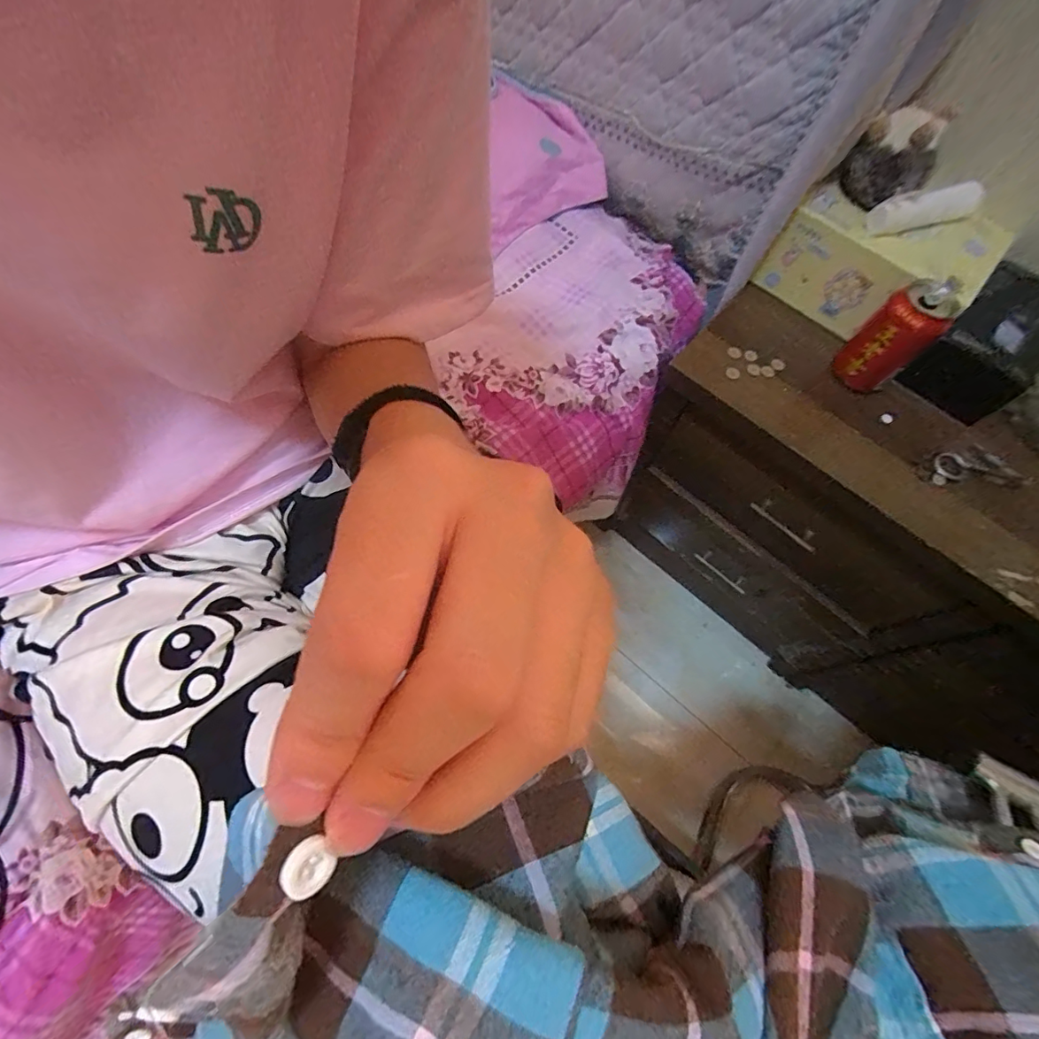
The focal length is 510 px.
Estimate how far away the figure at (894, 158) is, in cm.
49.6
